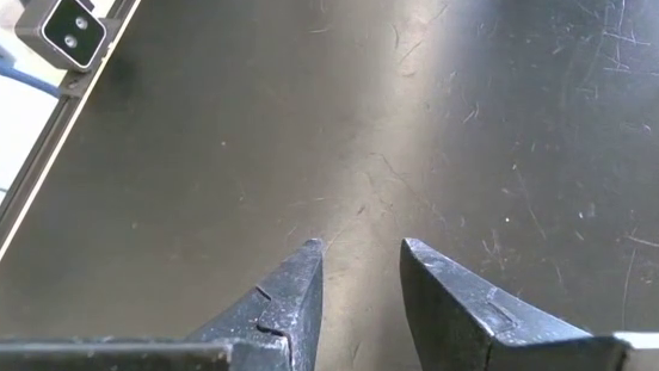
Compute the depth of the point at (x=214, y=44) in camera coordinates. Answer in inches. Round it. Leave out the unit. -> 13
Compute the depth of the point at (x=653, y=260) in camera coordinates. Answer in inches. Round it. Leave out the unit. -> 8
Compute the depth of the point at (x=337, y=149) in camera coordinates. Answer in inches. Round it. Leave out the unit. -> 11
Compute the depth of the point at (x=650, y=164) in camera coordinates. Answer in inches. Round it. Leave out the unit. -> 9
